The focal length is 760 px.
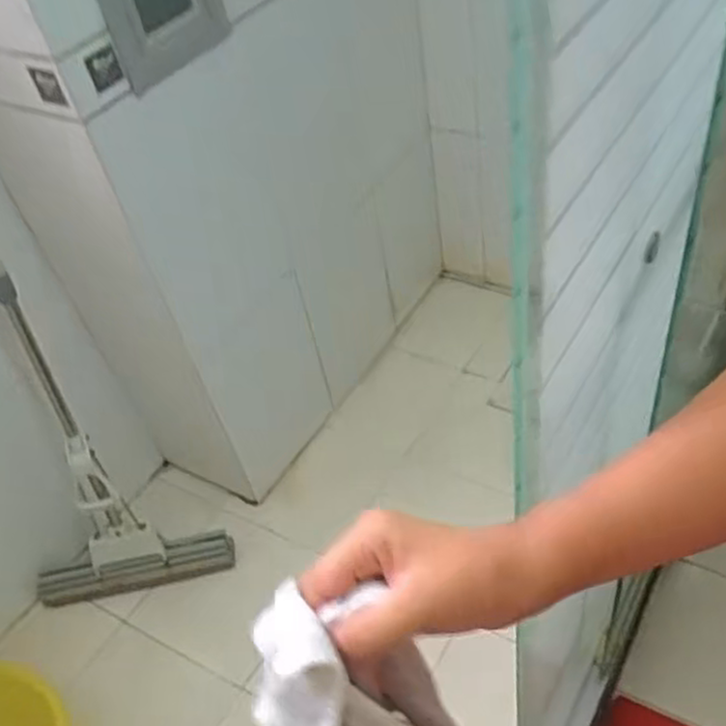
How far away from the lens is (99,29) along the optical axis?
109.4 centimetres

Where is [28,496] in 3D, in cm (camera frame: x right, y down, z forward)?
(-61.1, 25.5, 145.0)

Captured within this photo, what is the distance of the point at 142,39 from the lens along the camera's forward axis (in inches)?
45.03

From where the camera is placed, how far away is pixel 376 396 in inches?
74.10

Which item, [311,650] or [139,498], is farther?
[139,498]

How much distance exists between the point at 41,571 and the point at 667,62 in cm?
150.8

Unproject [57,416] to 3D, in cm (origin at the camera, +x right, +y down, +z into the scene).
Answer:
(-54.5, 10.5, 142.6)

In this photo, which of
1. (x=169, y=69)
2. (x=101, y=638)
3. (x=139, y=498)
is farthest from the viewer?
(x=139, y=498)

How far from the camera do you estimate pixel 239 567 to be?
161.3cm

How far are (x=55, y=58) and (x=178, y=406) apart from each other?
2.823 ft

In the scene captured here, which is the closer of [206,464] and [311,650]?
[311,650]

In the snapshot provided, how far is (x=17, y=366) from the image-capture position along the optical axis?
1.404 m

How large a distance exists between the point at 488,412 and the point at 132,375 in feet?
2.624

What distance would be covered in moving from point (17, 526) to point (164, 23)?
931 millimetres

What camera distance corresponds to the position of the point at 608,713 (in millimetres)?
1204

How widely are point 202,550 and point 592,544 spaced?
1292 mm

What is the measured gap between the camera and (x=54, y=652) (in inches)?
56.94

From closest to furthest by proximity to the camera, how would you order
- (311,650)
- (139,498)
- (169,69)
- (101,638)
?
(311,650), (169,69), (101,638), (139,498)

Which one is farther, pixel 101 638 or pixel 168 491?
pixel 168 491

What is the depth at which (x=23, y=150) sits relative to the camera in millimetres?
1228

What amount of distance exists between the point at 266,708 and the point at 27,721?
121.4 centimetres

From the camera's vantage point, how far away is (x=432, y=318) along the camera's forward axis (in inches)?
80.17

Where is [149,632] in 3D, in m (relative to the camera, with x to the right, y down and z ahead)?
(-0.415, 0.538, 1.502)
